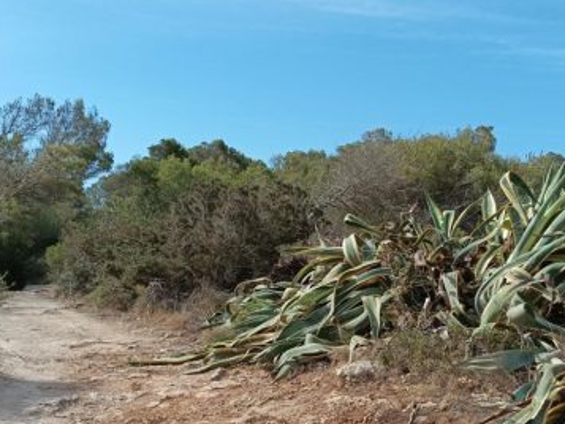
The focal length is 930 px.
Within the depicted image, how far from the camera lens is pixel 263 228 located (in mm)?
13250

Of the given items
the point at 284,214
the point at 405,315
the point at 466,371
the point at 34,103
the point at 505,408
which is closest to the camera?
the point at 505,408

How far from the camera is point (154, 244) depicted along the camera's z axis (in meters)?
14.6

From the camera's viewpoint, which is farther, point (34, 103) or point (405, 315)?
point (34, 103)

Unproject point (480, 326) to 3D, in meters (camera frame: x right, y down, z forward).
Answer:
(1.44, 0.83, 6.64)

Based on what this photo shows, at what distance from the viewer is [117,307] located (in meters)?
14.9

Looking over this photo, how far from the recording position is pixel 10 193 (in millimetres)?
26454

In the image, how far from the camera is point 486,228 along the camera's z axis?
8.31 m

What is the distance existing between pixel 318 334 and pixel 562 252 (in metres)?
2.30

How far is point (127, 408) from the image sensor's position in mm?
7459

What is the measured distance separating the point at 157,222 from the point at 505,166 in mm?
8370

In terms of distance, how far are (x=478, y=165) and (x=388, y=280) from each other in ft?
38.5

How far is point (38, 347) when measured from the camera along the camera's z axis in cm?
1108

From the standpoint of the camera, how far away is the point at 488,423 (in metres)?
5.55

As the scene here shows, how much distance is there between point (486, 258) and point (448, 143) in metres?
12.5

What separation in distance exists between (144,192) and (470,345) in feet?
51.3

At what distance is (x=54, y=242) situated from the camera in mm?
31290

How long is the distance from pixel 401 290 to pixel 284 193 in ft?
20.6

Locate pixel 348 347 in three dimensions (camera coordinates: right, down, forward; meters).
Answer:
(0.54, 1.11, 7.55)

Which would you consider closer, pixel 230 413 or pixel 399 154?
pixel 230 413

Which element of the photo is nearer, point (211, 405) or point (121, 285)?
point (211, 405)

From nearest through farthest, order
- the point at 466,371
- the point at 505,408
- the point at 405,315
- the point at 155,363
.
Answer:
the point at 505,408 < the point at 466,371 < the point at 405,315 < the point at 155,363

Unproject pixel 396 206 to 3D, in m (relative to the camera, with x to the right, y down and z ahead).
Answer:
(2.23, -0.11, 18.08)
